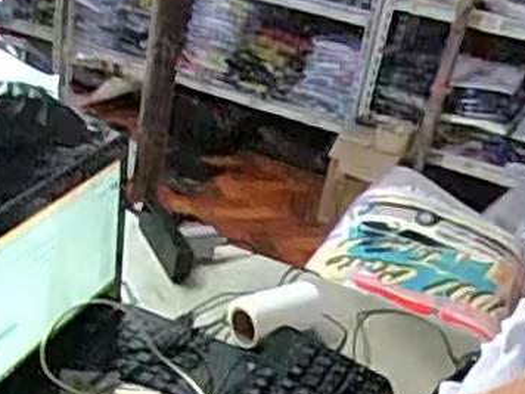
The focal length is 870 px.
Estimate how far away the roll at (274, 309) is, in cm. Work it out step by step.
Edges: (229, 326), (321, 297)
Actual span ≈ 11.5 cm
Span in the image = √((321 - 229)² + (326 - 297)²) = 96 px
Distance = focal length × actual span / span in the image = 870 × 11.5 / 96 = 104.2 cm
